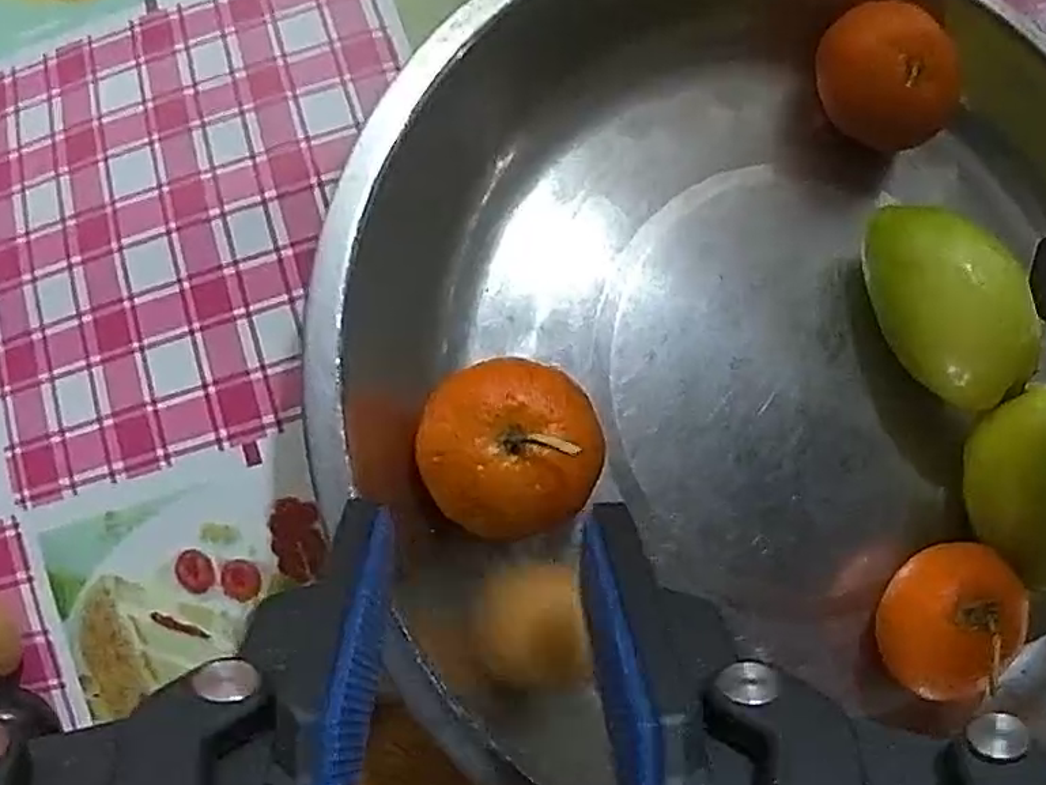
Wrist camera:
Should a planner that only sees the left half of the picture be able to grasp the steel bowl at pixel <355, 218>? Return JSON.

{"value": "yes"}

Splitting the image down the middle and listing items per half, on which half's list, right or left, does the steel bowl at pixel <355, 218> appear? Return JSON.

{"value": "left"}

